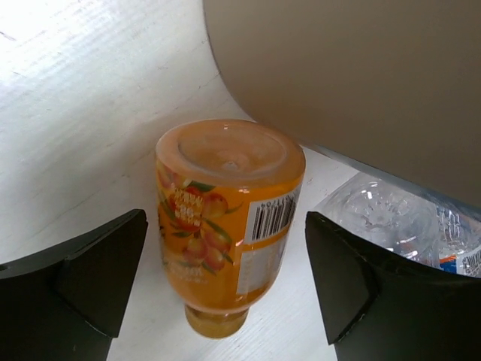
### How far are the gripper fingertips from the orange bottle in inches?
1.8 inches

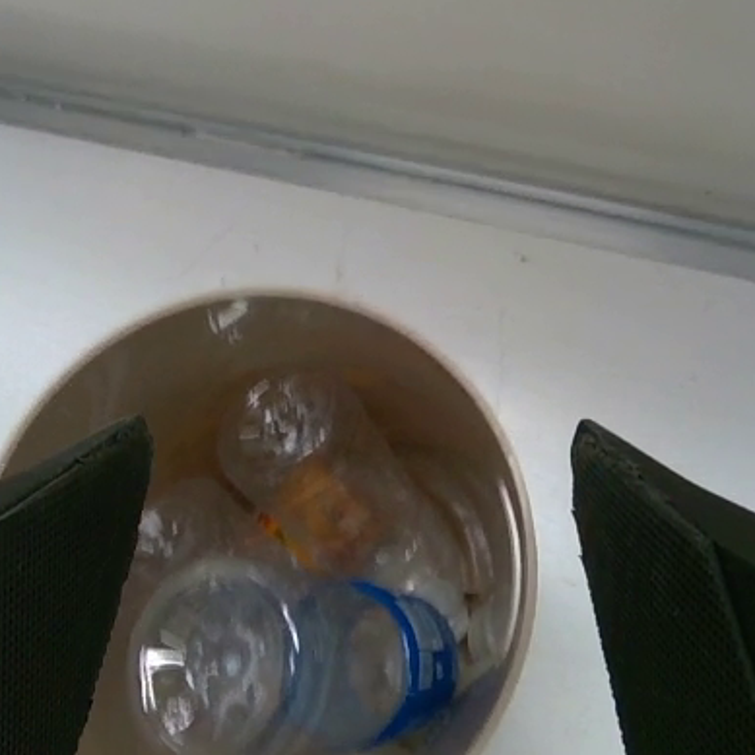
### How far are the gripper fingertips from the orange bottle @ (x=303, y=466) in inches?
6.7 inches

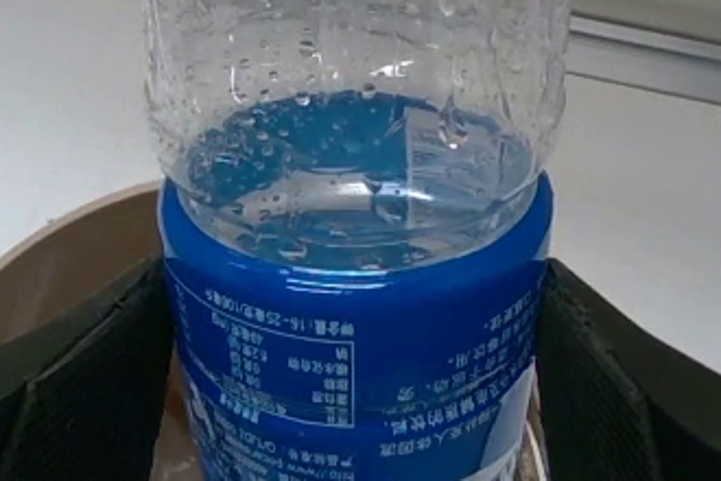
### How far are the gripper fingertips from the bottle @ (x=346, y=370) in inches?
1.2 inches

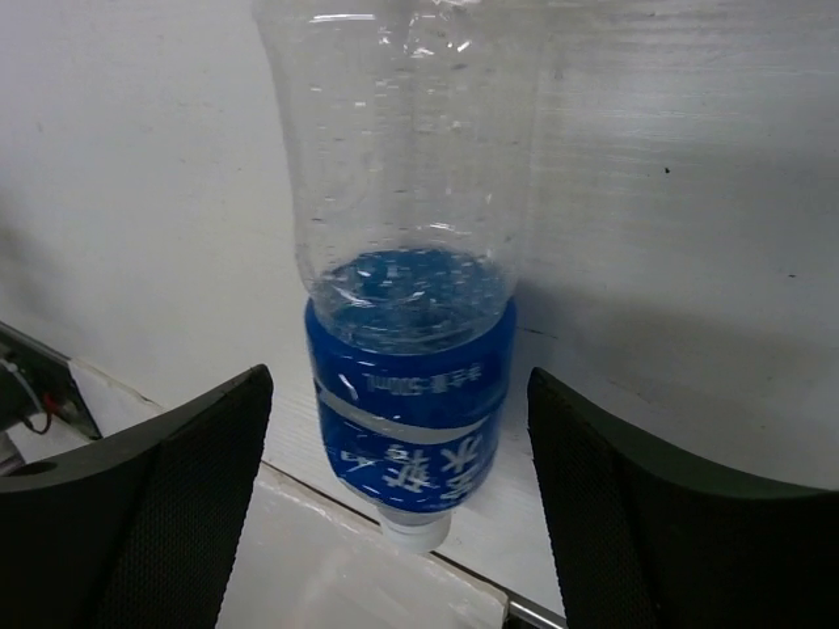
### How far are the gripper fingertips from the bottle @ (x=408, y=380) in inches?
0.6 inches

